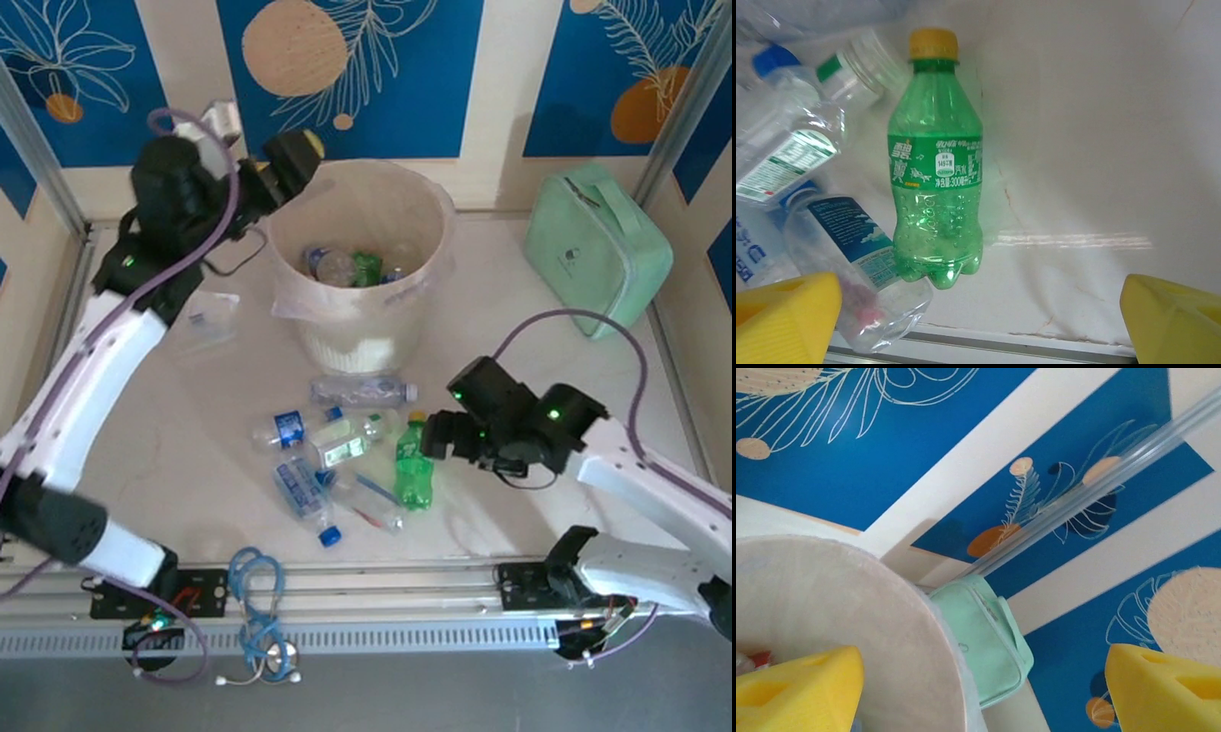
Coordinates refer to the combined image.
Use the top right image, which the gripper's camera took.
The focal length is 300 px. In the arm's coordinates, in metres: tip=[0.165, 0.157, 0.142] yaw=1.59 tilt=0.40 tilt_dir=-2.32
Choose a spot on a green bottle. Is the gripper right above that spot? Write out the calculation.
Green bottle: at (936, 174)
Where the gripper would land: (1033, 196)
Offset right in the image: about -0.047 m
Offset up in the image: about 0.023 m
Image right, in the arm's axes = (cos(yaw), sin(yaw)) = (cos(1.59), sin(1.59)) = (-0.019, 1.000)
Image up, in the arm's axes = (-sin(yaw), cos(yaw)) = (-1.000, -0.019)
Move = offset right * image right + offset up * image up = -0.047 * (-0.019, 1.000) + 0.023 * (-1.000, -0.019) = (-0.022, -0.047) m
Goal = tip + move = (0.165, 0.157) + (-0.022, -0.047) = (0.143, 0.110) m
Length of the move = sqrt((-0.022)^2 + (-0.047)^2) = 0.052 m
Lined up (within 0.02 m)? 0.052 >= 0.02, so no
